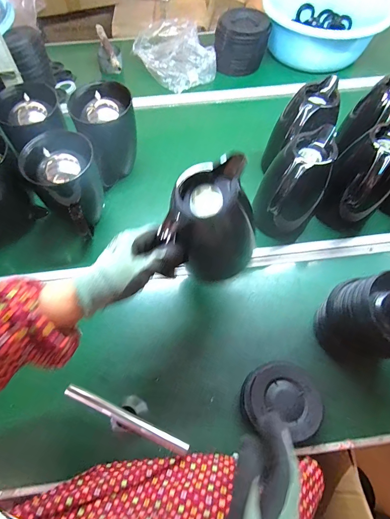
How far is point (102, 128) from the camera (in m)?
0.616
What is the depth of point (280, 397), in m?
0.466
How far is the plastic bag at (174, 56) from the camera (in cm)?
91.7
